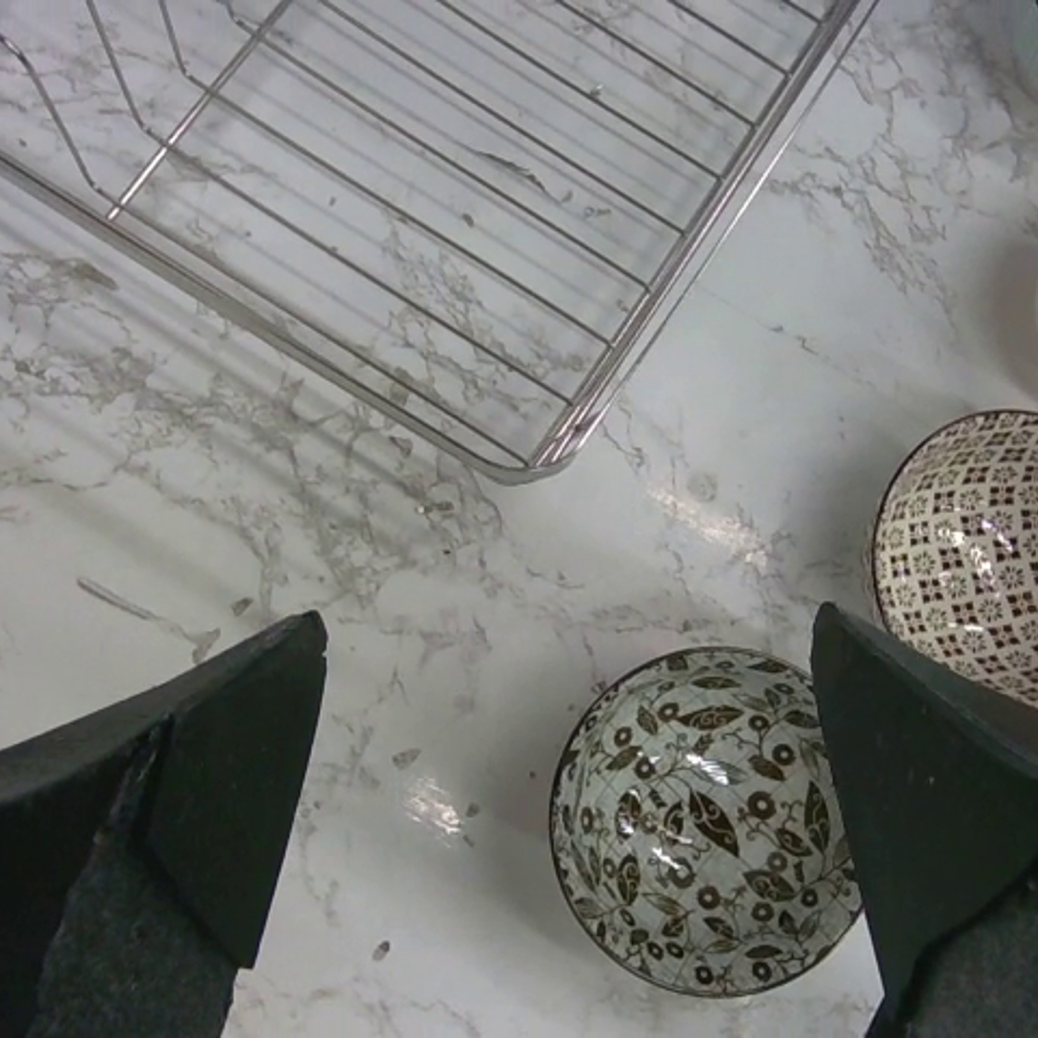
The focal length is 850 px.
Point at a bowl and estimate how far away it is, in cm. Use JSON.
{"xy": [703, 866], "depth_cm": 32.9}
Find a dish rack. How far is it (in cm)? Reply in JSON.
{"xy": [459, 204], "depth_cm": 37.2}
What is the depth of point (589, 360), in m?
0.367
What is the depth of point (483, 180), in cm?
37.4
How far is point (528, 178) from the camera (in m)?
0.377
